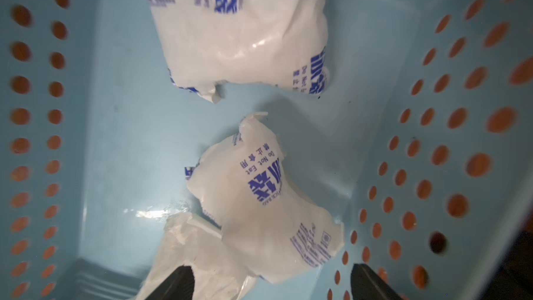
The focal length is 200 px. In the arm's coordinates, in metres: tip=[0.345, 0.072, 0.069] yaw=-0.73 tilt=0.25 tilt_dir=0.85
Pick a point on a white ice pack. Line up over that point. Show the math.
White ice pack: pixel (238, 37)
Going straight down, the gripper lands at: (274, 220)
Error right in the image ~ -0.016 m
Error up in the image ~ 0.102 m
Image right, in the arm's axes = (cos(yaw), sin(yaw)) = (cos(-0.73), sin(-0.73)) = (0.745, -0.667)
Image up, in the arm's axes = (-sin(yaw), cos(yaw)) = (0.667, 0.745)
Move = error right * image right + error up * image up = -0.016 * (0.745, -0.667) + 0.102 * (0.667, 0.745) = (0.056, 0.087) m
Target = tip + move = (0.345, 0.072) + (0.056, 0.087) = (0.401, 0.159) m
Distance to move = sqrt(0.056**2 + 0.087**2) = 0.103 m
Lined up already (within 0.02 m)? 0.103 >= 0.02, so no
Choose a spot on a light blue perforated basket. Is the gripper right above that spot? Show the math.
Light blue perforated basket: pixel (103, 133)
Going straight down, the gripper lands at: (274, 220)
Error right in the image ~ -0.118 m
Error up in the image ~ 0.060 m
Image right, in the arm's axes = (cos(yaw), sin(yaw)) = (cos(-0.73), sin(-0.73)) = (0.745, -0.667)
Image up, in the arm's axes = (-sin(yaw), cos(yaw)) = (0.667, 0.745)
Move = error right * image right + error up * image up = -0.118 * (0.745, -0.667) + 0.060 * (0.667, 0.745) = (-0.048, 0.123) m
Target = tip + move = (0.345, 0.072) + (-0.048, 0.123) = (0.297, 0.195) m
Distance to move = sqrt((-0.048)**2 + 0.123**2) = 0.132 m
Lined up (within 0.02 m)? 0.132 >= 0.02, so no
